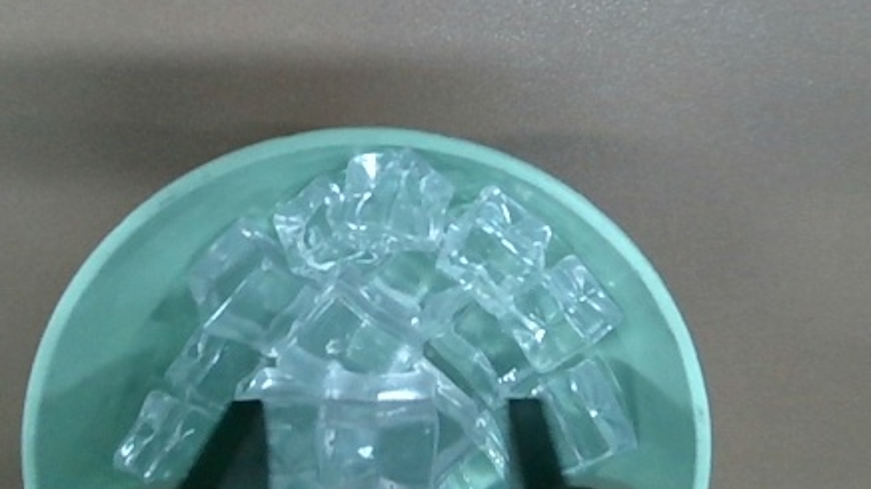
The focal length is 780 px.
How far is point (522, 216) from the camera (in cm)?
16.1
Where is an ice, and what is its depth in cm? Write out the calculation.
Pixel: (594, 432)
Edge pixels: (568, 368), (602, 460)
Apparent size = √((602 - 568)² + (460 - 368)²) = 98 px
Real size ≈ 2.1 cm
Depth = focal length × real size / apparent size = 780 × 2.1 / 98 = 16.7 cm
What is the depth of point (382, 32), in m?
0.190
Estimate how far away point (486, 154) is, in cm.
14.0
